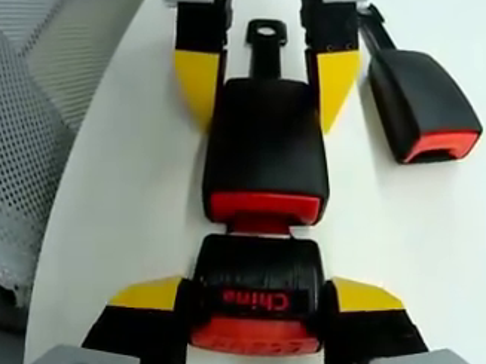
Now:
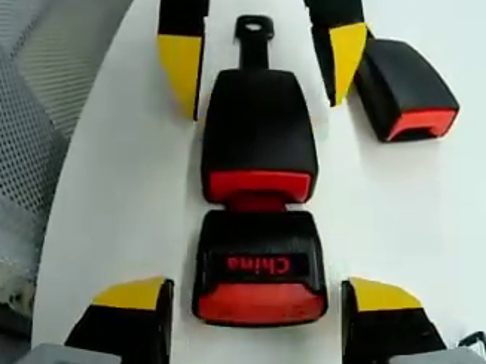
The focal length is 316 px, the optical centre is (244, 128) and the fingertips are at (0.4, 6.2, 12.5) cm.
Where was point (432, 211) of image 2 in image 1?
[447, 239]
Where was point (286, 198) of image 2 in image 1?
[292, 220]
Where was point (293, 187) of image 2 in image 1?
[300, 211]
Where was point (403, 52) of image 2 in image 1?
[425, 66]
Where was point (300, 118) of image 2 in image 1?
[312, 135]
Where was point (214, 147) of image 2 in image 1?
[217, 166]
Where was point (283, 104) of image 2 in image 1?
[293, 120]
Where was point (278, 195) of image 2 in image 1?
[284, 217]
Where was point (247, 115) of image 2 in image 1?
[254, 130]
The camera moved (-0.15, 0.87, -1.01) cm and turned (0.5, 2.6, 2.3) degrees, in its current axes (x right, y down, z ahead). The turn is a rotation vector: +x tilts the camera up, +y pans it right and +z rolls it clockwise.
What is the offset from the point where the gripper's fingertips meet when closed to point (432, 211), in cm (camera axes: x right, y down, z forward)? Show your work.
In image 1: (447, 239)
Lens distortion: too large to triangulate
Depth by eye ≈ 15.0 cm
Right of the camera ≈ 10.5 cm
Down from the camera ≈ 4.6 cm
Offset = (right, down, depth) − fingertips = (10.5, 4.6, 15.0) − (0.4, 6.2, 12.5) = (10.1, -1.6, 2.5) cm
Is that point where the fingertips would close? no
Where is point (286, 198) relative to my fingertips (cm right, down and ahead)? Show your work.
In image 1: (292, 220)
Lens distortion: too large to triangulate
Depth by eye ≈ 13.7 cm
Right of the camera = (x − centre x) × depth ÷ focal length = (286 − 244) × 13.7 ÷ 316 = 1.8 cm
Down from the camera = (y − centre y) × depth ÷ focal length = (198 − 128) × 13.7 ÷ 316 = 3.0 cm
Offset = (right, down, depth) − fingertips = (1.8, 3.0, 13.7) − (0.4, 6.2, 12.5) = (1.4, -3.2, 1.2) cm
Is that point where the fingertips would close? no
